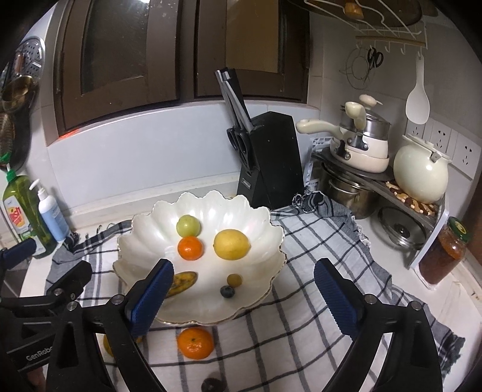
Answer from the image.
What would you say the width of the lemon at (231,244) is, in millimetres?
60 millimetres
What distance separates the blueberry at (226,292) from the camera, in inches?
10.2 inches
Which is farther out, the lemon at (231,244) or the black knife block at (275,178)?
the black knife block
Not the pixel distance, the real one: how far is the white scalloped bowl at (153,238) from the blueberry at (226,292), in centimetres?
18.6 centimetres
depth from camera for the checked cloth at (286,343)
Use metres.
0.207 metres
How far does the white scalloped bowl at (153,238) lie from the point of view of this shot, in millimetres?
338 millimetres
